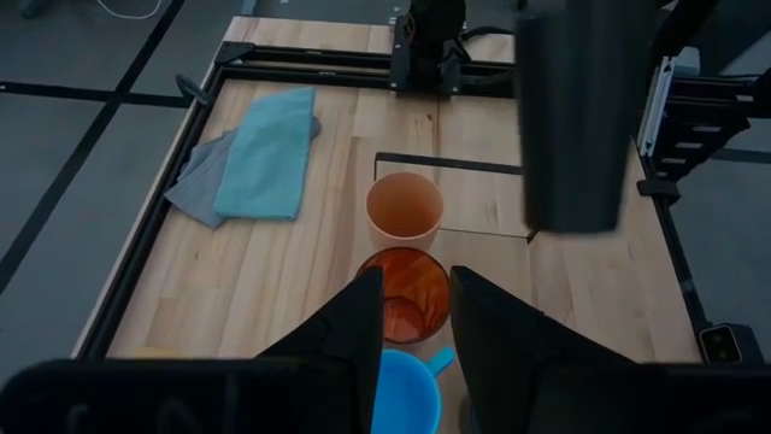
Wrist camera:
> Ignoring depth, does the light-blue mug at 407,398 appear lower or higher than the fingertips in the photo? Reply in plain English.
The light-blue mug at 407,398 is lower in the photo.
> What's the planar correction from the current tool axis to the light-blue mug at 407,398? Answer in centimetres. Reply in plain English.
Move the gripper 0.7 centimetres right and 21.1 centimetres down.
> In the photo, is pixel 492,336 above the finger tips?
No.
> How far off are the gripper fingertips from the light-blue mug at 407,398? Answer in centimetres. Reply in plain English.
My estimate: 27.4 centimetres.
